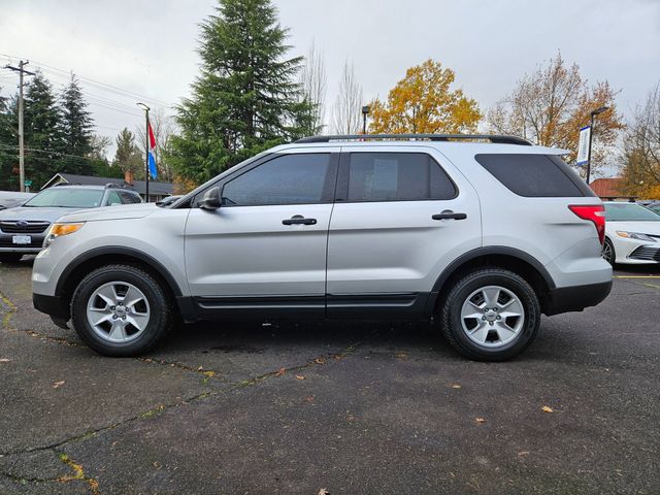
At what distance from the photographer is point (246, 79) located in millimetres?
24719

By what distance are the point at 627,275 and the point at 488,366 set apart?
6729 mm

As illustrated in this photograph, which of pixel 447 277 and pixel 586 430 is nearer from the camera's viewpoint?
pixel 586 430

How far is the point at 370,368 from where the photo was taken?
3537 millimetres

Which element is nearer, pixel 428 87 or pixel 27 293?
pixel 27 293

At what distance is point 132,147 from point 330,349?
272 ft

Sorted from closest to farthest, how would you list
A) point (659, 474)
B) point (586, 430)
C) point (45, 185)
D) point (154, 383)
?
point (659, 474) < point (586, 430) < point (154, 383) < point (45, 185)

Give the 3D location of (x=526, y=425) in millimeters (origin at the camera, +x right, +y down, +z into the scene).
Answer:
(1212, 1097, 2643)

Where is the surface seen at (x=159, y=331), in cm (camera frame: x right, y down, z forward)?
(-148, 73, 371)

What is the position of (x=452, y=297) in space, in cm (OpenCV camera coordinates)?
(104, 43, 364)

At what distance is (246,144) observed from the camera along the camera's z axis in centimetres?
2411

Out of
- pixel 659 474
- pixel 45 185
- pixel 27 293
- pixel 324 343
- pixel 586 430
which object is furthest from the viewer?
pixel 45 185

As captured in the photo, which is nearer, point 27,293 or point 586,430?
point 586,430

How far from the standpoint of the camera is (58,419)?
2.68m

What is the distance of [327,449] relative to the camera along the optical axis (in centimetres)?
237

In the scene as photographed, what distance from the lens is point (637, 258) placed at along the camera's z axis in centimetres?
874

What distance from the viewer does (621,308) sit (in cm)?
570

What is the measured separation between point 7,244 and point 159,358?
670cm

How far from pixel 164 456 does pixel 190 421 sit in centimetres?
37

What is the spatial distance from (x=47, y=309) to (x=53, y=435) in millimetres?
1656

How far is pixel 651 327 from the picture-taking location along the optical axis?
4.82 m

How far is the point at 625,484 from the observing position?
2.08 metres

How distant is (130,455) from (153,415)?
446 millimetres
